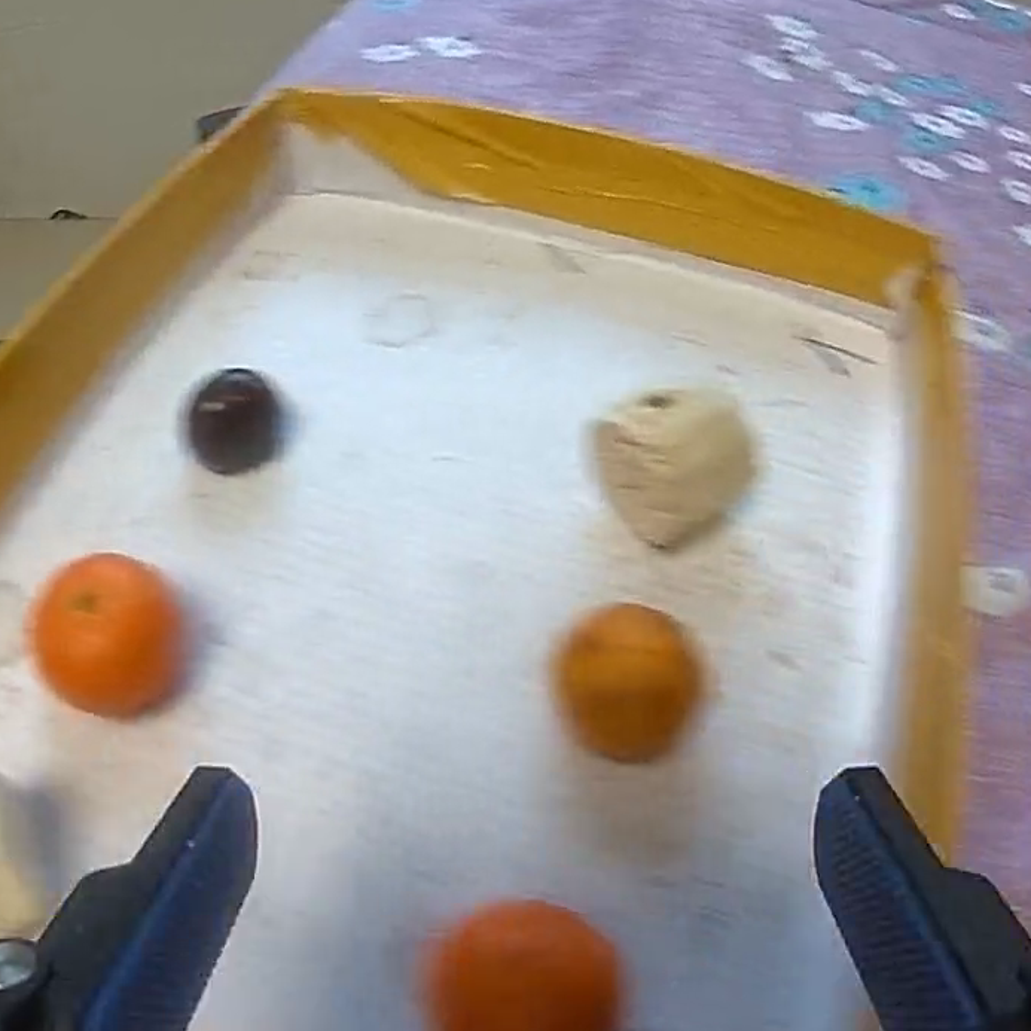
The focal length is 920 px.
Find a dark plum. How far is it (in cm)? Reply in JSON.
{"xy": [235, 420], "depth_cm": 21.6}
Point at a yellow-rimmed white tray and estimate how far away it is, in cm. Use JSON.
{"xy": [935, 551], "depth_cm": 19.6}
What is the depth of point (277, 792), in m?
0.180
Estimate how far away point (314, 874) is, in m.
0.170
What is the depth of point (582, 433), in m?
0.244
